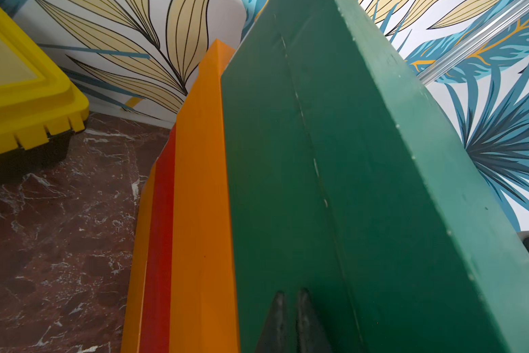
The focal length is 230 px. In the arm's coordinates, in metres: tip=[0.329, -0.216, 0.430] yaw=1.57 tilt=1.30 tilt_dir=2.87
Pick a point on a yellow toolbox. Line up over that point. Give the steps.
Yellow toolbox: pixel (26, 106)
Going straight down, the gripper lands at: (292, 298)
Offset right in the image ≈ -0.191 m
Offset up in the image ≈ 0.199 m
Image right, in the arm's axes = (cos(yaw), sin(yaw)) = (cos(1.57), sin(1.57)) = (0.001, 1.000)
Image up, in the arm's axes = (-sin(yaw), cos(yaw)) = (-1.000, 0.001)
Move = offset right × image right + offset up × image up = -0.191 × (0.001, 1.000) + 0.199 × (-1.000, 0.001) = (-0.199, -0.191) m
Target = tip + move = (0.329, -0.216) + (-0.199, -0.191) = (0.130, -0.407) m
Distance to move = √((-0.199)² + (-0.191)²) = 0.276 m
Lined up to begin with (within 0.02 m)? 0.276 ≥ 0.02, so no
